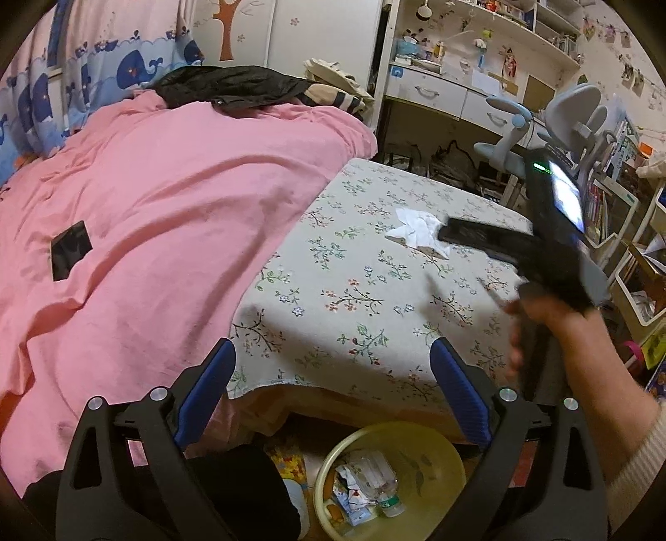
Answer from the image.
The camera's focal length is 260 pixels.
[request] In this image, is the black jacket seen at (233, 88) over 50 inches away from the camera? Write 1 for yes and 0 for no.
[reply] 0
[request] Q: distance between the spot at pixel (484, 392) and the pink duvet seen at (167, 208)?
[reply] approx. 11.3 inches
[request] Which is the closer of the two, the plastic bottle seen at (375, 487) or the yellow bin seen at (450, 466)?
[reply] the yellow bin
